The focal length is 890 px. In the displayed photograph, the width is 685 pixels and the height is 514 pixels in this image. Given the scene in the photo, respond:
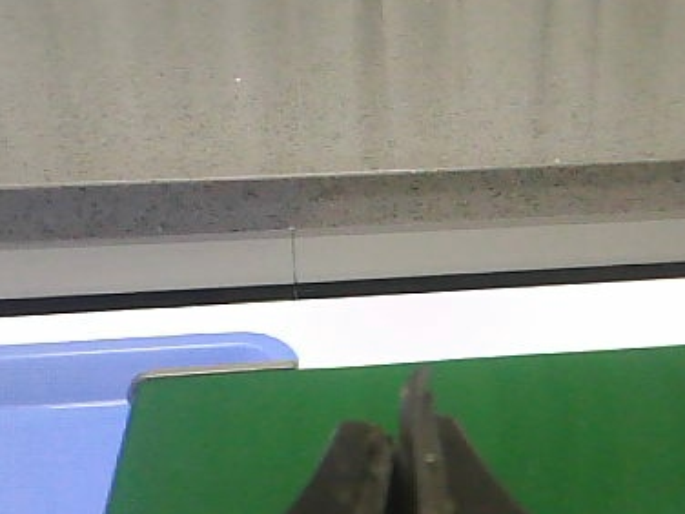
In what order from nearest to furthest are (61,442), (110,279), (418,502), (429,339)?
(418,502) → (61,442) → (429,339) → (110,279)

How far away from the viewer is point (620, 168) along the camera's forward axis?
573 millimetres

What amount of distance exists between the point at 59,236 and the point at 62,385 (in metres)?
0.110

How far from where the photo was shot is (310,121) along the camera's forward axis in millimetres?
650

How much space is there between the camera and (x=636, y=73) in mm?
725

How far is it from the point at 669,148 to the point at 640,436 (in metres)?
0.270

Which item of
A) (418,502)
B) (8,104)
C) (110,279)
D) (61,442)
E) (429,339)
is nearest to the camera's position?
(418,502)

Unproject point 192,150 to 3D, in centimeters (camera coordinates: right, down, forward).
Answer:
(-10.0, -7.1, 60.8)

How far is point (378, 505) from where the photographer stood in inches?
3.73

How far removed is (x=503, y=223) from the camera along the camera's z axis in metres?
0.592

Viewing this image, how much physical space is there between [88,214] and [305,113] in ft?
0.584

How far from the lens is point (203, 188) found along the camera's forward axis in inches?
22.42

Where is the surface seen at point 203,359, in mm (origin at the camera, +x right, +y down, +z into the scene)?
(-80, 59, 521)

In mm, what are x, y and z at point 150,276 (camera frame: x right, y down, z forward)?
(-128, 13, 609)

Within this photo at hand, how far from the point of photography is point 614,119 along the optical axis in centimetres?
63.8

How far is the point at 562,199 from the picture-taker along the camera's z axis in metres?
0.584

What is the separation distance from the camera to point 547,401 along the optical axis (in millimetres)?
407

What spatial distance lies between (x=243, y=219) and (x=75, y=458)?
18.2 centimetres

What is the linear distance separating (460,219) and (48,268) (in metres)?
0.273

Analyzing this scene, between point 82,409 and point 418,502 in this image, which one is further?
point 82,409

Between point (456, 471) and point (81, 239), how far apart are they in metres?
0.523

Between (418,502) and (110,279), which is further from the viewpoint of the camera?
(110,279)

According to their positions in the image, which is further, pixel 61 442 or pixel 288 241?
pixel 288 241
